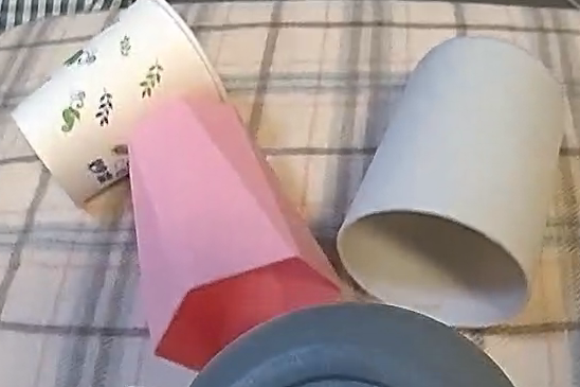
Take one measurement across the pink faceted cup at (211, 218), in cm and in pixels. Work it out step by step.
Physical span ≈ 5.4 cm
Opposite edges: (138, 254), (279, 185)
Apparent span = √((279 - 138)² + (254 - 185)²) = 157 px
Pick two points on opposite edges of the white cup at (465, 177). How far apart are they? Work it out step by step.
Physical span ≈ 6.6 cm
Opposite edges: (377, 147), (552, 208)
Apparent span = √((552 - 377)² + (208 - 147)²) = 185 px
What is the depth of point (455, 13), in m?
0.36
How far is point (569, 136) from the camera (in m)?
0.31
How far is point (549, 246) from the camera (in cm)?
27.2
